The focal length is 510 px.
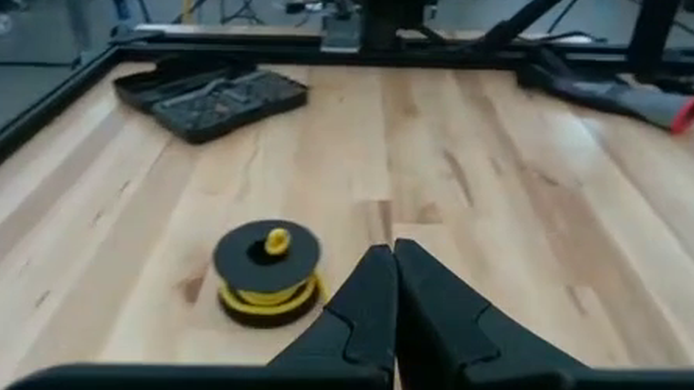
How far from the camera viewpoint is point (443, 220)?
0.412 m

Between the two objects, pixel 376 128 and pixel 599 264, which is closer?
pixel 599 264

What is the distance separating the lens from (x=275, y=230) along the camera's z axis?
328 millimetres

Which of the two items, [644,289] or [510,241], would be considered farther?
[510,241]

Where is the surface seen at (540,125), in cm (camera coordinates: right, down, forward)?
(21.5, -7.7, 55.6)

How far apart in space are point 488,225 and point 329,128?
0.703ft

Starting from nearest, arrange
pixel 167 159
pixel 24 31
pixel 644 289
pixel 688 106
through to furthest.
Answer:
pixel 644 289
pixel 167 159
pixel 688 106
pixel 24 31

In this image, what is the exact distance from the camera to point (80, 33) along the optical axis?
102.56 inches

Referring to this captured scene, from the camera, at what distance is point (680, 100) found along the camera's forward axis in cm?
55.3

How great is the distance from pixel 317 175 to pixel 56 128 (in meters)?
0.294

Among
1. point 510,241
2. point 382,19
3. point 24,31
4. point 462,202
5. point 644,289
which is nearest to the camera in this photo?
point 644,289

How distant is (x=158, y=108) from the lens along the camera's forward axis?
0.539m

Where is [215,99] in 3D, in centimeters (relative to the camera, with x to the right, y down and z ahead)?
(-14.5, -10.6, 55.5)

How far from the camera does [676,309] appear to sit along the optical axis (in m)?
0.334

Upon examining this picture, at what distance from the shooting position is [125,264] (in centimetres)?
36.3

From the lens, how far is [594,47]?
0.725m

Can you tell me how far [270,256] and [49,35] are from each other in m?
3.751

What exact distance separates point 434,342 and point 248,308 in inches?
10.36

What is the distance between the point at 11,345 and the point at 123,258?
87 millimetres

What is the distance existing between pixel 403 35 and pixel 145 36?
0.382 meters

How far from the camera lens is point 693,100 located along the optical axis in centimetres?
55.1

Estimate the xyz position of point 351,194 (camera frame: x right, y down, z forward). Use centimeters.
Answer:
(0.4, -0.1, 44.2)
